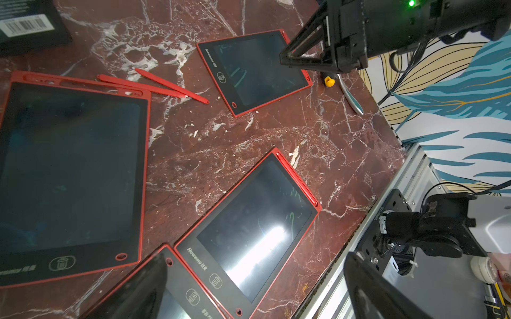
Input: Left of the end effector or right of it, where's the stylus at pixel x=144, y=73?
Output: Left
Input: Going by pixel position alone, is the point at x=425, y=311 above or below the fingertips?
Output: Below
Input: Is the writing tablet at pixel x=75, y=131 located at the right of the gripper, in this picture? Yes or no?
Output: No
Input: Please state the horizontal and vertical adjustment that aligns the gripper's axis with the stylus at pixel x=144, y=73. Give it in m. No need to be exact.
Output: 0.17 m left, 0.07 m up
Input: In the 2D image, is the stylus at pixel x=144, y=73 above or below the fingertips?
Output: Above
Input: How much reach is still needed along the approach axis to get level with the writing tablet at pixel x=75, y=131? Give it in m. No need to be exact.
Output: 0.15 m
